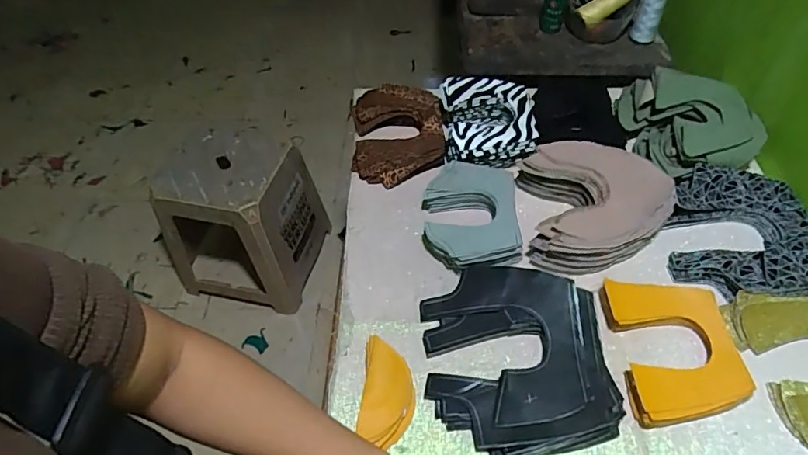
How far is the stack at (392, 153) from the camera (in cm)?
76.6
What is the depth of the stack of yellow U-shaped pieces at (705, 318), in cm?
54.2
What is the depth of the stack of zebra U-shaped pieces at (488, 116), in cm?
75.8
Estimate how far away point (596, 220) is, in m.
0.629
